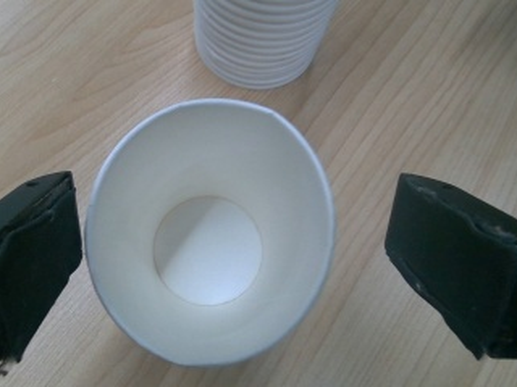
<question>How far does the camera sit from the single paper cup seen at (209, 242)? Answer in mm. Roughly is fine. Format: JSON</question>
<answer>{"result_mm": 175}</answer>
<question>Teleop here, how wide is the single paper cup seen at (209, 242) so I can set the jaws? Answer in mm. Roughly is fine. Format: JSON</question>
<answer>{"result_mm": 65}</answer>
